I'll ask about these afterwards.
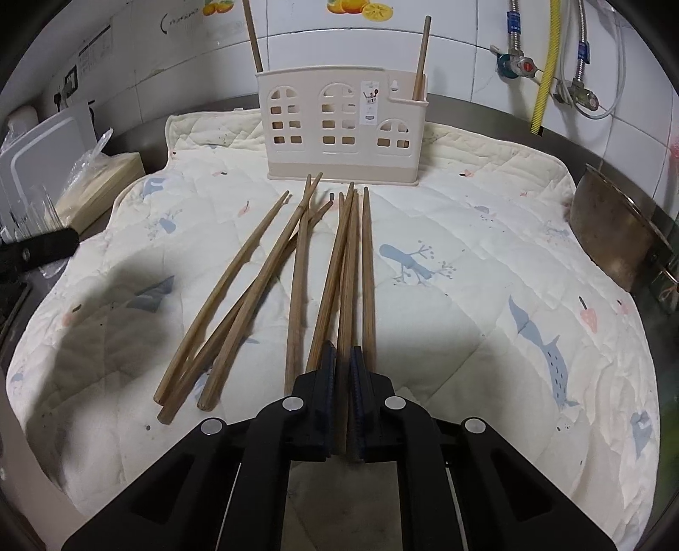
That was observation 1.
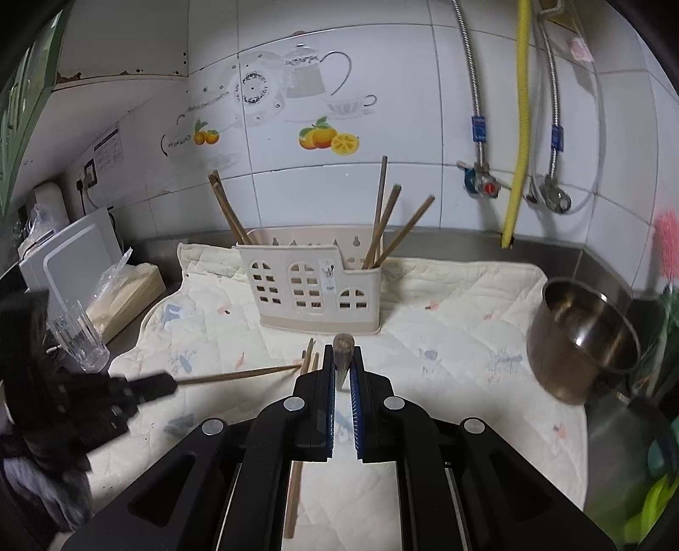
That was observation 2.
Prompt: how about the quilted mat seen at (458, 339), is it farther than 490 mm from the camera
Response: Nope.

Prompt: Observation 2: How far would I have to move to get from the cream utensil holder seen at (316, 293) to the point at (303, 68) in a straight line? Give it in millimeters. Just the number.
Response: 362

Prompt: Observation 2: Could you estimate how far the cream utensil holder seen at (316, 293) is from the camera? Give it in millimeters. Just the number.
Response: 345

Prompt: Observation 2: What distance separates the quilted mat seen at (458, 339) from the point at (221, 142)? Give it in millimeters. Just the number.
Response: 527

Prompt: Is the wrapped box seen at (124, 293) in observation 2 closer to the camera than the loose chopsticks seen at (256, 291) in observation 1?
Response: Nope.

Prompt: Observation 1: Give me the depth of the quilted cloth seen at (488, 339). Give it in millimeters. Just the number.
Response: 142

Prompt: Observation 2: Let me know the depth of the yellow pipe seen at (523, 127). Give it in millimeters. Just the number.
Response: 254

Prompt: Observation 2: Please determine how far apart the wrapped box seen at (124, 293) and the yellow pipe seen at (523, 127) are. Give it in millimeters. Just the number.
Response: 820

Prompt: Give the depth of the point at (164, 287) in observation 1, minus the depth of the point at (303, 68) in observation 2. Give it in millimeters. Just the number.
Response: -127

